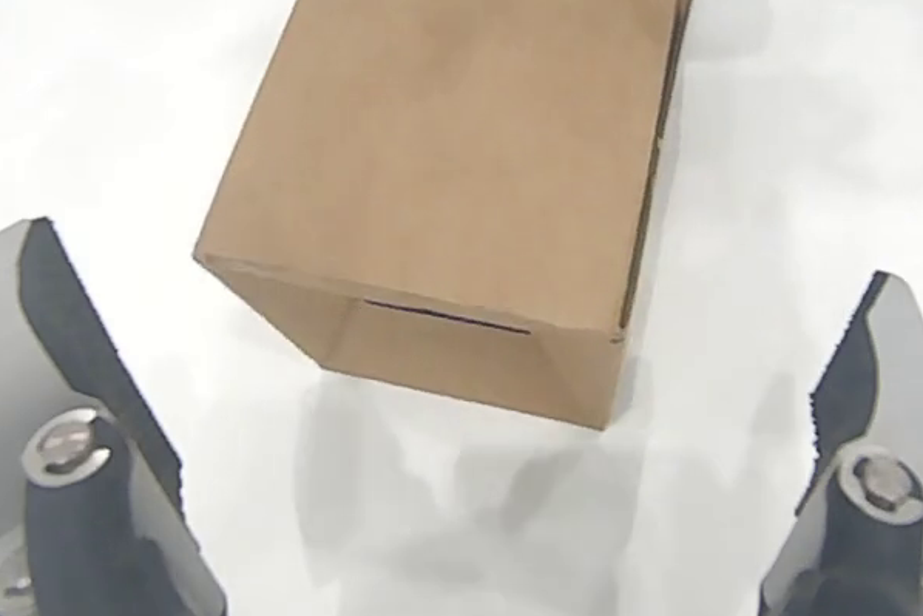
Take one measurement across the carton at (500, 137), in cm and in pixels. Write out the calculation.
Actual size ≈ 7.9 cm
Edges: (257, 92), (659, 167)
Apparent size = √((659 − 257)² + (167 − 92)²) = 409 px
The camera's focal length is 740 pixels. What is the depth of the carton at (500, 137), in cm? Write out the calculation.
Depth = focal length × actual size / apparent size = 740 × 7.9 / 409 = 14.3 cm
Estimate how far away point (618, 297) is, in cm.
12.4
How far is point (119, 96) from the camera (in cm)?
25.4
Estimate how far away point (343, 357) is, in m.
0.19
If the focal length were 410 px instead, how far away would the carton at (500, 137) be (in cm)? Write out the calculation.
Depth = focal length × actual size / apparent size = 410 × 7.9 / 409 = 7.9 cm
